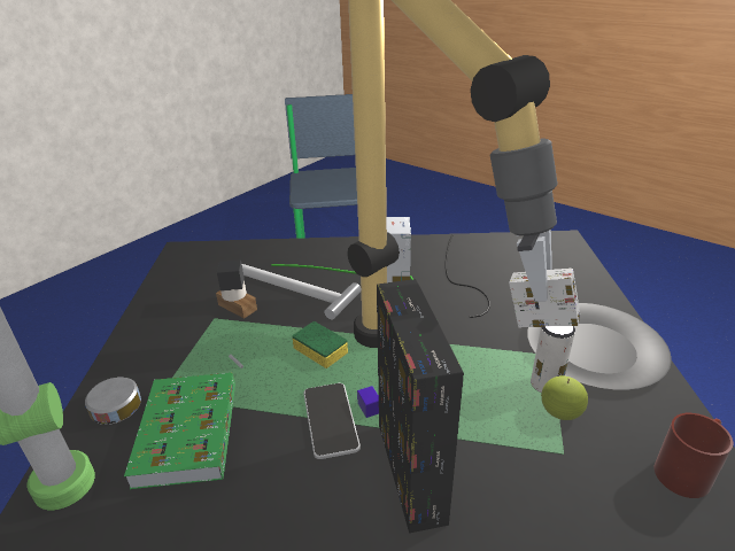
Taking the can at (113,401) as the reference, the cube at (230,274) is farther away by 8 inches.
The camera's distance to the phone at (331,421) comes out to 35 inches.
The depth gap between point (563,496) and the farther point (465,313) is 14 inches.
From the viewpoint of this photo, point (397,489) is 30 inches away.
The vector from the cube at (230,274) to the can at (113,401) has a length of 13 inches.
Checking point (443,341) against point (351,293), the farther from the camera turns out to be point (351,293).
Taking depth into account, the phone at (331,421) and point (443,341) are 13 inches apart.
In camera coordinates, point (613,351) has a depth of 40 inches.
